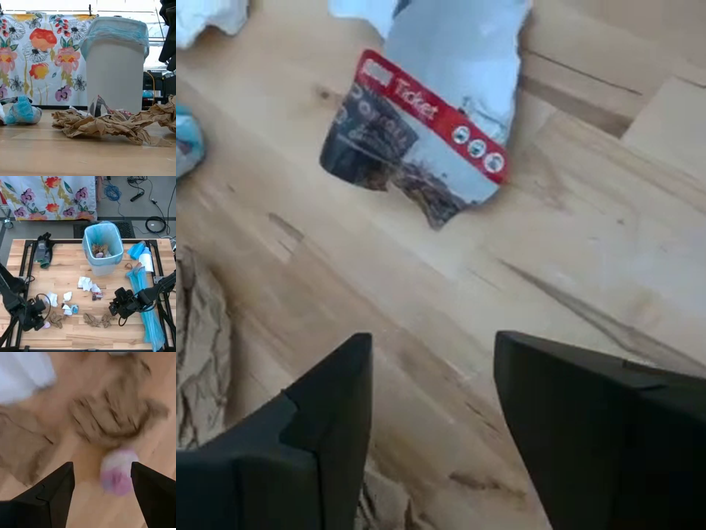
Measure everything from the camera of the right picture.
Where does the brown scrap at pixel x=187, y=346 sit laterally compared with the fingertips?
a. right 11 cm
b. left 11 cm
b
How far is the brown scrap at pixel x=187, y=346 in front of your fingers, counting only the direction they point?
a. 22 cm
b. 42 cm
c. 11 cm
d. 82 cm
c
